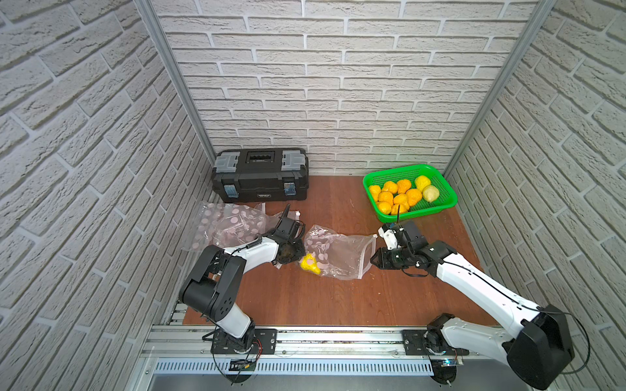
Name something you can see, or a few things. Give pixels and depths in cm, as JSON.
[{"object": "black plastic toolbox", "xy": [262, 174], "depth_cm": 99.2}]
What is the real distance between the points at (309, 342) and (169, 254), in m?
0.59
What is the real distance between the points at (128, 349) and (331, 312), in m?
0.61
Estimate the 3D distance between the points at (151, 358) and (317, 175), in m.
0.96
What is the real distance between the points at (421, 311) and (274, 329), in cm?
50.5
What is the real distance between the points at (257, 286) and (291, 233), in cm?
26.6
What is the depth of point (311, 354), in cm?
74.5
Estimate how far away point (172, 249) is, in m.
0.88
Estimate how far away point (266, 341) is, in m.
0.75
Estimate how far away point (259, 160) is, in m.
1.04
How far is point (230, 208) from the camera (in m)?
0.93
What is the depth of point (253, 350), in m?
0.73
